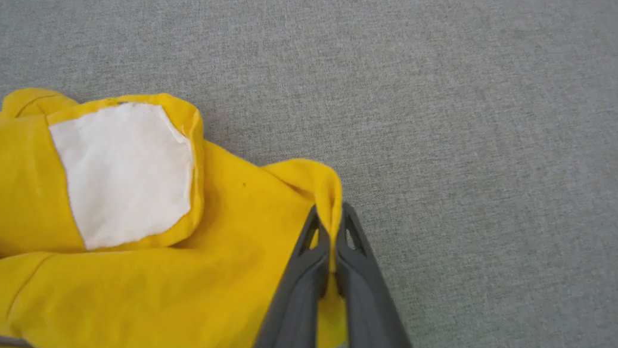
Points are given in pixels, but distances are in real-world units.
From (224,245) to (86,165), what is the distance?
7.2 centimetres

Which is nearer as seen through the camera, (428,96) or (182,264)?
(182,264)

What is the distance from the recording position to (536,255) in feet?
0.43

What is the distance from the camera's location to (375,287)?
6.6 centimetres

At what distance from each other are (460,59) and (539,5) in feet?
0.28

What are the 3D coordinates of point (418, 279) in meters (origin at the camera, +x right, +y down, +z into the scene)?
(0.049, 0.048, 0.130)

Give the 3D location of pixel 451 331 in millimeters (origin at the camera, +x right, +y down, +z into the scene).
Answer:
(62, 69, 124)

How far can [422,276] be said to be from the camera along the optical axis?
130 mm

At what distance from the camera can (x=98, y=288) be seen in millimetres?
116

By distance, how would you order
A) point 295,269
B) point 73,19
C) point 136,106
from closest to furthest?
1. point 295,269
2. point 136,106
3. point 73,19

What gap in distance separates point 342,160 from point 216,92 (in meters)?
0.08

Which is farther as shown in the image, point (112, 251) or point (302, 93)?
point (302, 93)

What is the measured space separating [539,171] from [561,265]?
0.05 meters

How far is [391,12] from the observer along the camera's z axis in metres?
0.18

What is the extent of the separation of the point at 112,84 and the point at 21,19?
0.314 feet

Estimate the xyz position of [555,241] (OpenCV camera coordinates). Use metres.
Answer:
(0.120, 0.033, 0.132)

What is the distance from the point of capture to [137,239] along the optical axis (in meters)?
0.13

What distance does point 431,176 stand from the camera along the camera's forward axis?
0.14 m

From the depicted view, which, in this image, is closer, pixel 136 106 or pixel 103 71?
pixel 136 106

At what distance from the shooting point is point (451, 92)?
0.16m

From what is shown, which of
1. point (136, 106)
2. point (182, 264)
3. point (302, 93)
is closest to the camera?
point (182, 264)

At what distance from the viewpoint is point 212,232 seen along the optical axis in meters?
0.13

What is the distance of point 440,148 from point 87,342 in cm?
17.2
